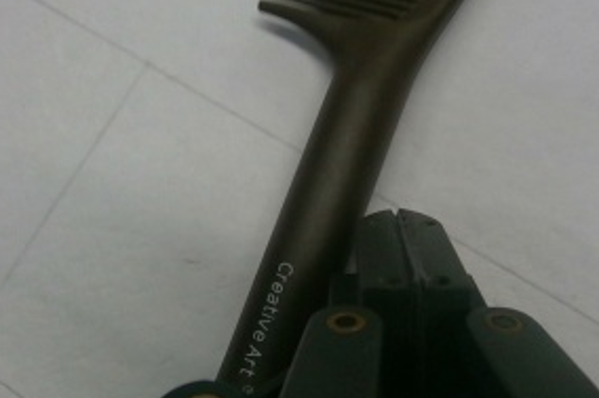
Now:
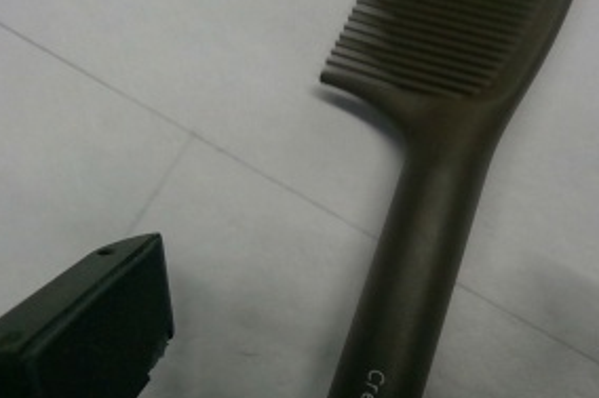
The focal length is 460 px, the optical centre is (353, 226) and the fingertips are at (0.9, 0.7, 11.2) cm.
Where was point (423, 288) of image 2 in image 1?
[335, 189]
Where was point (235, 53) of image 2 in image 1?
out of view
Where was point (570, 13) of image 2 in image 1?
out of view
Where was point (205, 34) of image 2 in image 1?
out of view
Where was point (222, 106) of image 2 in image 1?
[173, 36]
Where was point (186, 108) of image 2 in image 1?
[142, 39]
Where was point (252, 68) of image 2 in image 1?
[200, 0]
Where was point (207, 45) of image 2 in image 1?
out of view
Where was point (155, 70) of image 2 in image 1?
[114, 5]
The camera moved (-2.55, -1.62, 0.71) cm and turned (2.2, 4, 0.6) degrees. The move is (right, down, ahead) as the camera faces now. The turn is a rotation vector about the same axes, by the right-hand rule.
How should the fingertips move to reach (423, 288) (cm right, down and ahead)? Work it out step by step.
In image 1: (335, 189)
Lens distortion: small
Without the rotation = (335, 189) rotated by (-2.2, -4, -0.6) degrees = (302, 207)
Parallax in x = 302 - 423 = -121 px
Pixels from centre = 302 - 353 = -51 px
Depth = (focal length * move right - pixels from centre * move ahead) / parallax = (460 * (-2.55) - (-51) * 0.71) / (-121) = (-1173 - (-36.21)) / (-121) = -1136.79 / (-121) = 9.4 cm
Right of the camera = (x - centre x) * depth / focal length = (423 - 353) * 9.4 / 460 = 1.4 cm
Down from the camera = (y - centre y) * depth / focal length = (288 - 226) * 9.4 / 460 = 1.3 cm
Offset = (right, down, depth) - fingertips = (1.4, 1.3, 9.4) - (0.9, 0.7, 11.2) = (0.5, 0.6, -1.8) cm
Is that point where the fingertips would close? yes
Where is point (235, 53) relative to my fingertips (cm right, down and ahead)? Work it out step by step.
In image 1: out of view, so can't triangulate
Depth: about 12.0 cm
Right of the camera = (x - centre x) * depth / focal length = (235 - 353) * 12.0 / 460 = -3.1 cm
Down from the camera = (y - centre y) * depth / focal length = (53 - 226) * 12.0 / 460 = -4.5 cm
Offset = (right, down, depth) - fingertips = (-3.1, -4.5, 12.0) - (0.9, 0.7, 11.2) = (-4.0, -5.2, 0.8) cm
Is that point where the fingertips would close? no
